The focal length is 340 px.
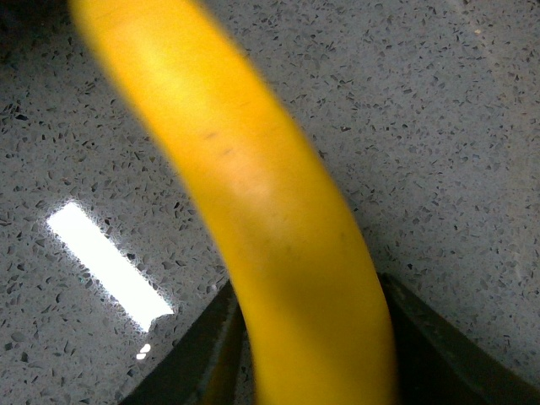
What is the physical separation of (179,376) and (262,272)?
0.086 ft

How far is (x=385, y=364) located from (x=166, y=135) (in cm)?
7.5

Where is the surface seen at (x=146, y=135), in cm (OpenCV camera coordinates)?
(-4.2, -2.4, 11.4)

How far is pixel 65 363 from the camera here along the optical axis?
0.10 m

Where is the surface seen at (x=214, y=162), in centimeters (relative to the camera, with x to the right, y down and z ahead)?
(-1.3, -1.0, 7.7)

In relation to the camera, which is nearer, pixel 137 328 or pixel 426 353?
pixel 426 353

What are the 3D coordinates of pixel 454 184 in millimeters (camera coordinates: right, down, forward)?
(70, -8, 127)

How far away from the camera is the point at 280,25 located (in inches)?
5.15

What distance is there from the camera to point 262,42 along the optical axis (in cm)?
12.9

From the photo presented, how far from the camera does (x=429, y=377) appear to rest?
0.07 metres

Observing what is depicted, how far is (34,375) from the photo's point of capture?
9.8 cm

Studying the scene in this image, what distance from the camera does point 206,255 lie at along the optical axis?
4.40 inches

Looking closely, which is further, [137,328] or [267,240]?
[137,328]

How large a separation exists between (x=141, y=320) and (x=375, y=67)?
12.5 centimetres

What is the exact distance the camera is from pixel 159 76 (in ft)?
0.26

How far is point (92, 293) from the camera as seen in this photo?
104 millimetres

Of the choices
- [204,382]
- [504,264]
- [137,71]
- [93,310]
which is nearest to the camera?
[204,382]

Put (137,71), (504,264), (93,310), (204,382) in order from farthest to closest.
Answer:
(504,264), (93,310), (137,71), (204,382)

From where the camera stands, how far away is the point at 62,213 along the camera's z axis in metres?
0.11

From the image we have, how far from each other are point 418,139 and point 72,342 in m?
0.14

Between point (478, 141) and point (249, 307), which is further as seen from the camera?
point (478, 141)

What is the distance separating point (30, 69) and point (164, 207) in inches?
2.60

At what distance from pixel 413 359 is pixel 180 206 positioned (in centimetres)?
8.0
